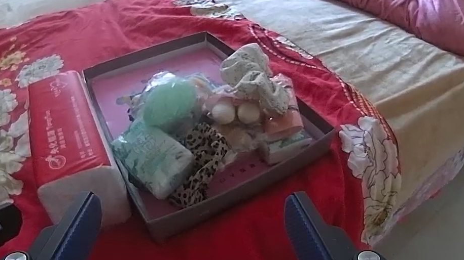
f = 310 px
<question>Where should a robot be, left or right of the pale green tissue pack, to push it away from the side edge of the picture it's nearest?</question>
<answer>left</answer>
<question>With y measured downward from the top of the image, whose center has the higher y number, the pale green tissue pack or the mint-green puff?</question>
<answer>the pale green tissue pack</answer>
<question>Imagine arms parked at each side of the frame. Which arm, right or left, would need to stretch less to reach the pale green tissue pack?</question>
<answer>left</answer>
